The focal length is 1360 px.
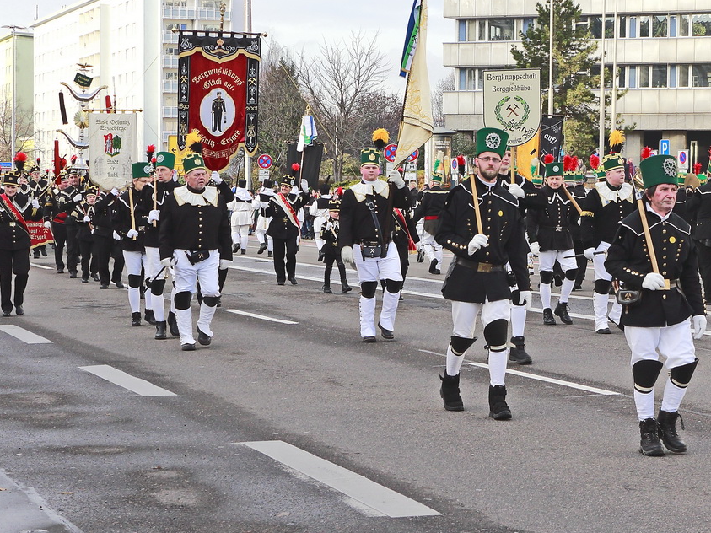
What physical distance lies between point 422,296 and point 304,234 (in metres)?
24.4

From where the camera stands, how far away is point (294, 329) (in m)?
16.6

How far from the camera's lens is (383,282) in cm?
1543

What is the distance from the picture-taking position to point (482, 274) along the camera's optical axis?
1003 cm

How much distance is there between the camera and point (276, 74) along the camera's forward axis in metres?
73.4

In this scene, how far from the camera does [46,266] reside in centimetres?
3138

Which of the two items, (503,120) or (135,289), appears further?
(503,120)

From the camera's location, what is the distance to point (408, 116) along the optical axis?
2000cm

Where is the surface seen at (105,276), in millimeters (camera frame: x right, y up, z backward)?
(-4366, -170, -23876)

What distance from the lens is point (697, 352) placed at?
1409 cm

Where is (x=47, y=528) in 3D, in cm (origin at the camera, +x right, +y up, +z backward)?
(-150, -127, -666)

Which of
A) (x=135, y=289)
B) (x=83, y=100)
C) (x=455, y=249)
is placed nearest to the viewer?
(x=455, y=249)

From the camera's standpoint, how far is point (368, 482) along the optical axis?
7.73m

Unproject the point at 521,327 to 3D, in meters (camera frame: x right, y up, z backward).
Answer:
(1.65, -0.61, -13.45)

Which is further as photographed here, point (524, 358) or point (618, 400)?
point (524, 358)

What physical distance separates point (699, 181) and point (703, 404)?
1113cm

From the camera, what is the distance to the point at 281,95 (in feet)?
235

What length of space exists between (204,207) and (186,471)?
672 cm

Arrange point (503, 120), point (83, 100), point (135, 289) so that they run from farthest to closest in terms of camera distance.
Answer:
point (83, 100) → point (503, 120) → point (135, 289)

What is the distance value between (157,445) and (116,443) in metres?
0.30

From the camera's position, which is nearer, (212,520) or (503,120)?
(212,520)

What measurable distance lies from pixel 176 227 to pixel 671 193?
23.2ft

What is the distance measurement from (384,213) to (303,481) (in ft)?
25.6
